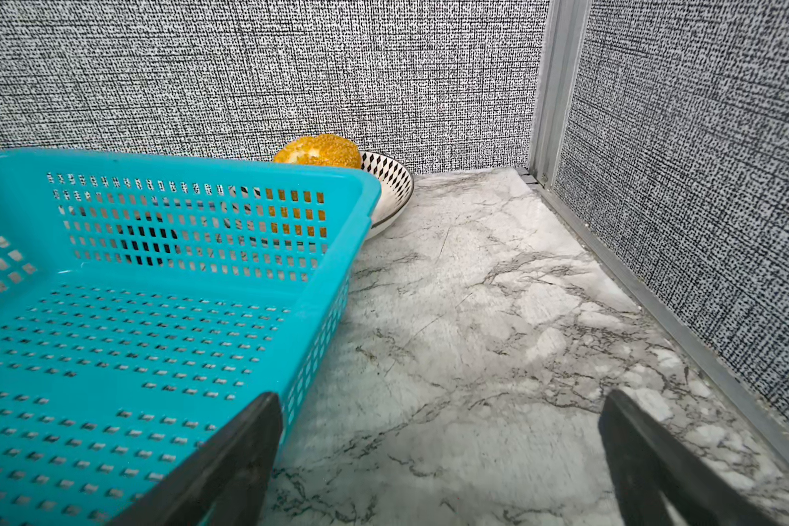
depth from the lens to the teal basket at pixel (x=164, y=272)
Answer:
about 295mm
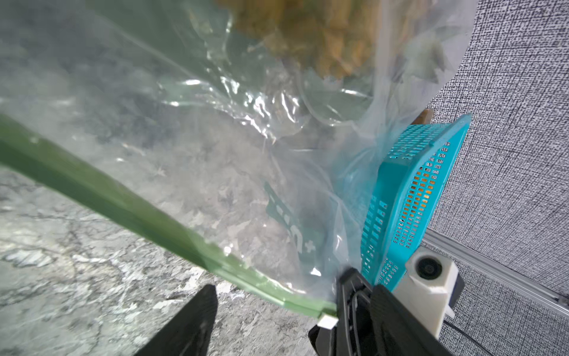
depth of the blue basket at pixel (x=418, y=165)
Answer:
about 188mm
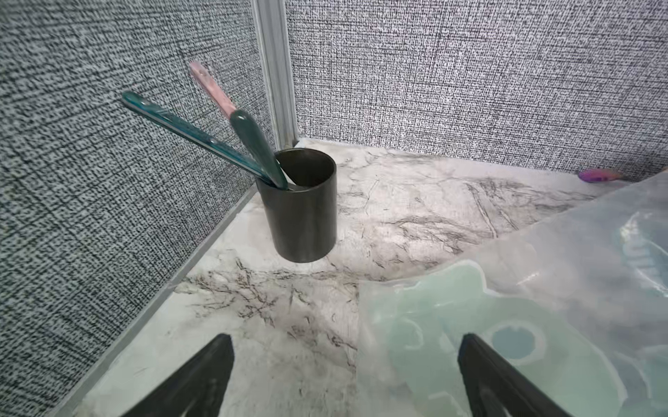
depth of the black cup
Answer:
about 224mm
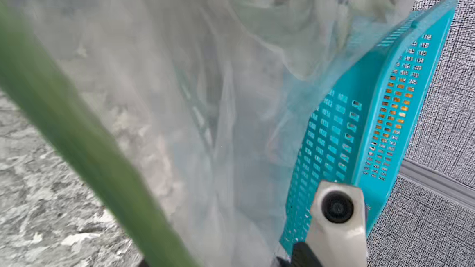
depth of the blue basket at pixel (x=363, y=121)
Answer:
about 224mm
